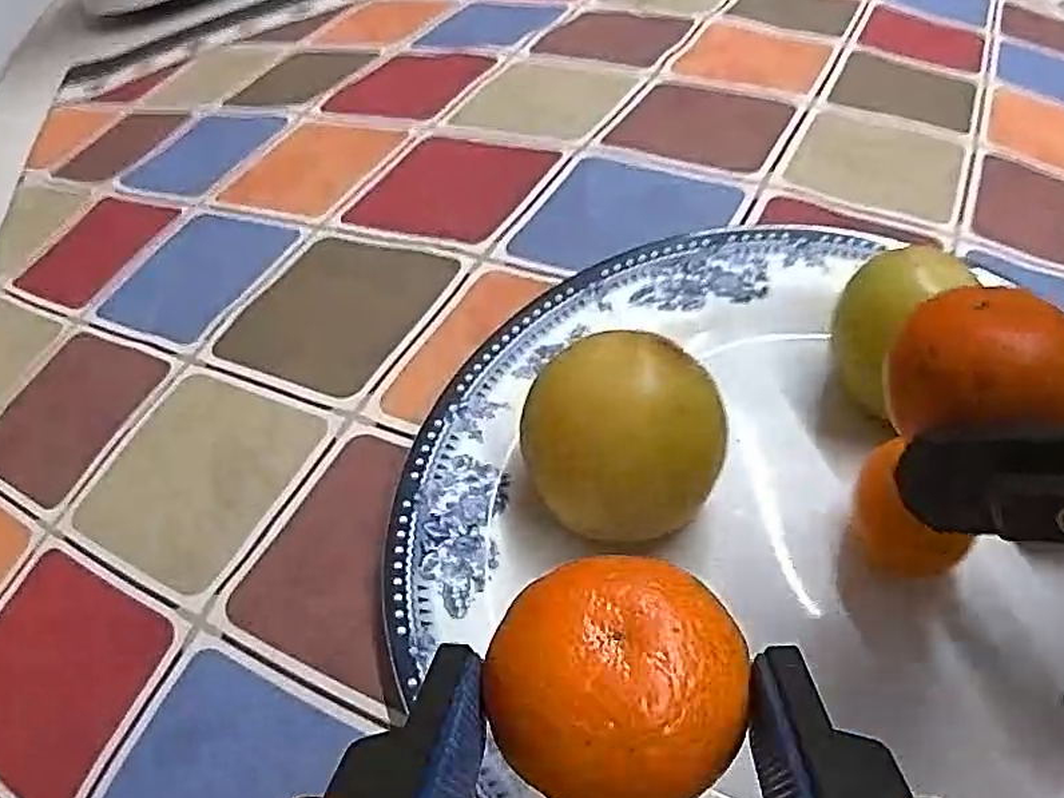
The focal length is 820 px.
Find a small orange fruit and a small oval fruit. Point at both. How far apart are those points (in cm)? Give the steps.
Small orange fruit: at (614, 670), depth ≈ 10.2 cm
Small oval fruit: at (622, 423), depth ≈ 17.6 cm
Offset across the image ≈ 3.4 cm
Depth offset = 17.6 - 10.2 = 7.4 cm
Straight-line distance = √(offset across the image² + depth offset²) = √(3.4² + 7.4²) = 8.1 cm
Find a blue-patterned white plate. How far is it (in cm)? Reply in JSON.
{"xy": [1015, 687], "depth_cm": 17.2}
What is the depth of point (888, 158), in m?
0.310
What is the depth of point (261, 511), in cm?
21.6
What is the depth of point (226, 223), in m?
0.304
